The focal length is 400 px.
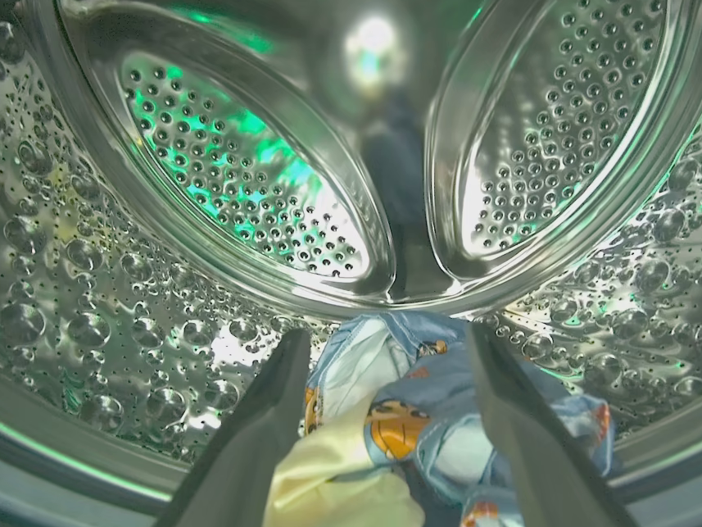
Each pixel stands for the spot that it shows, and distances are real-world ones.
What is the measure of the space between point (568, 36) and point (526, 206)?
11.9 centimetres

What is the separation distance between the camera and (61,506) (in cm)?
16.2

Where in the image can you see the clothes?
(413,418)

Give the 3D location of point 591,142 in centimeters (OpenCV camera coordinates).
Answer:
(17.4, -8.8, 28.1)

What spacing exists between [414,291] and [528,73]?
0.627 feet

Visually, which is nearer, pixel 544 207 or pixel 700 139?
pixel 700 139

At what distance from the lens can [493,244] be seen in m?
0.333

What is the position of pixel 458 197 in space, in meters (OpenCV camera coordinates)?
(0.088, -0.053, 0.323)

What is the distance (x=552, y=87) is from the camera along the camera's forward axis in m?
0.280

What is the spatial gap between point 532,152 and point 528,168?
1.2 centimetres

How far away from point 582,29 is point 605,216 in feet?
0.416

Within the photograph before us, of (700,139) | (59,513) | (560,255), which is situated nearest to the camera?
(59,513)

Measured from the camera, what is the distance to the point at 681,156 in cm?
24.0

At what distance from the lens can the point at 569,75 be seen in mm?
273

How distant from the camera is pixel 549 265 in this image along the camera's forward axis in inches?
12.10

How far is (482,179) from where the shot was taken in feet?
1.034

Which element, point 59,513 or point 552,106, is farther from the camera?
point 552,106

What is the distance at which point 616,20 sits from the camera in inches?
9.76
